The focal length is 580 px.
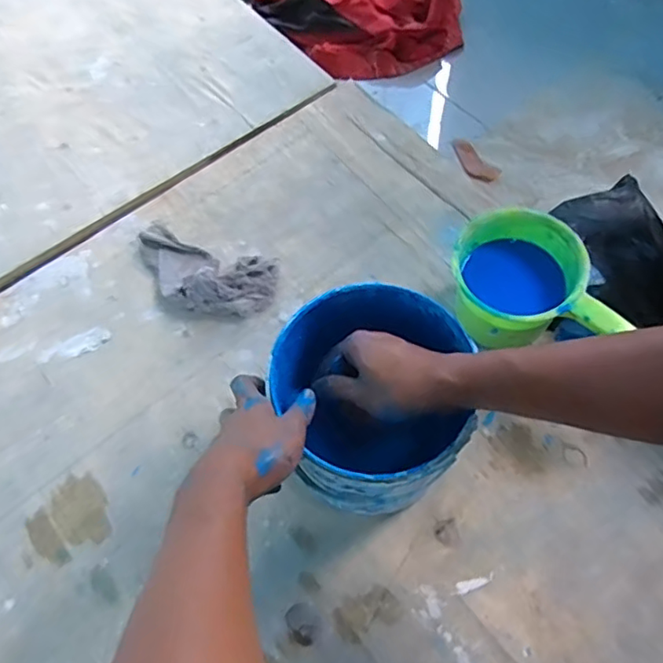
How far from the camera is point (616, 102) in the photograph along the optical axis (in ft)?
3.089

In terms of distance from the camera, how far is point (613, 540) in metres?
0.597

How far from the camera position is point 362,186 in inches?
31.23

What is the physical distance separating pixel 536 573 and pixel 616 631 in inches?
3.41

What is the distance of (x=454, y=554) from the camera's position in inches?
23.58

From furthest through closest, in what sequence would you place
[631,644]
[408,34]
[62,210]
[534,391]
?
[408,34]
[62,210]
[631,644]
[534,391]

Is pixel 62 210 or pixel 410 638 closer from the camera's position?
pixel 410 638

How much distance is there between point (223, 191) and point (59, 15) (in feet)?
1.521

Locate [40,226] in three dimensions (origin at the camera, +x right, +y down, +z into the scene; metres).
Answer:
(-0.382, -0.138, 0.766)

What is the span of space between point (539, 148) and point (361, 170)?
304mm

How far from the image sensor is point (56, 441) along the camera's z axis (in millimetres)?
658

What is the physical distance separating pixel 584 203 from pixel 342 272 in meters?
0.335

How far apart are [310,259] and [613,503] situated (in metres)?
0.445

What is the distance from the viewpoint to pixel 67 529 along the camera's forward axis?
61.9cm

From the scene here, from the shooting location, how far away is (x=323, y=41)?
97.4cm

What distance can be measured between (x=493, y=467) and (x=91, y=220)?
0.592 meters

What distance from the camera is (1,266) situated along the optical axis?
0.737 meters

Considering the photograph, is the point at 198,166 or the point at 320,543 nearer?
the point at 320,543

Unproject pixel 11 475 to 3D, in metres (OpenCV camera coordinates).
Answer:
(-0.352, 0.158, 0.641)

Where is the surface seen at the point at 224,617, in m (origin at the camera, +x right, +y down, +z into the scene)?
(-0.052, 0.139, 0.284)

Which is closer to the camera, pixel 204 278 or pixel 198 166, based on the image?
pixel 204 278

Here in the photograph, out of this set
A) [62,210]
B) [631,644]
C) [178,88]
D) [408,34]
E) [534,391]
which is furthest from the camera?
[408,34]

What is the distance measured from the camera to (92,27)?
930 millimetres
